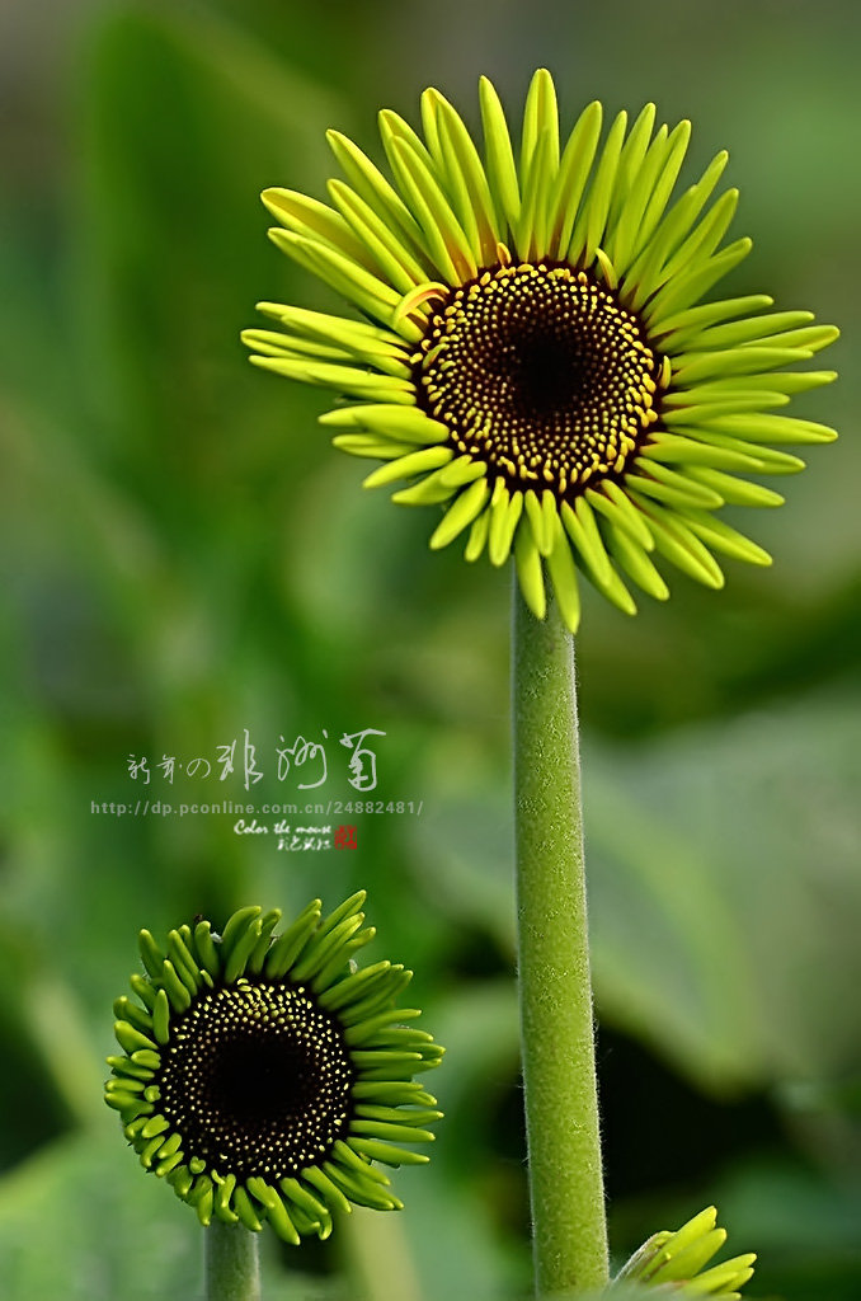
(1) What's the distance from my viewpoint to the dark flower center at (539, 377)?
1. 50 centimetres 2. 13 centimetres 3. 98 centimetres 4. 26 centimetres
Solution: 4.
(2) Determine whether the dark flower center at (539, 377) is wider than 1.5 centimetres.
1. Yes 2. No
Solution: 1.
